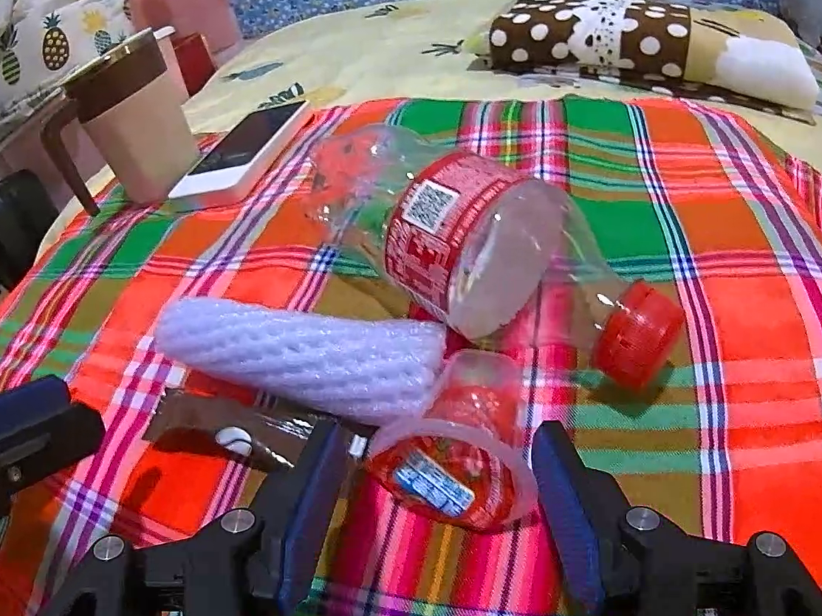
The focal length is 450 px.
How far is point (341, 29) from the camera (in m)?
0.940
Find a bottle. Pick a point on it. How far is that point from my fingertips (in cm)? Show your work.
Where the fingertips would meet: at (437, 446), depth ≈ 12.9 cm
Bottle: at (471, 235), depth ≈ 13.1 cm
Ahead = object depth - fingertip depth = 13.1 - 12.9 = 0.2 cm
Right of the fingertips ≈ 1.0 cm
Down from the fingertips ≈ -6.2 cm
Straight-line distance = sqrt(ahead^2 + right^2 + down^2) = sqrt(0.2^2 + 1.0^2 + (-6.2)^2) = 6.3 cm
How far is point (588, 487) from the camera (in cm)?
8.8
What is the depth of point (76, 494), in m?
0.144
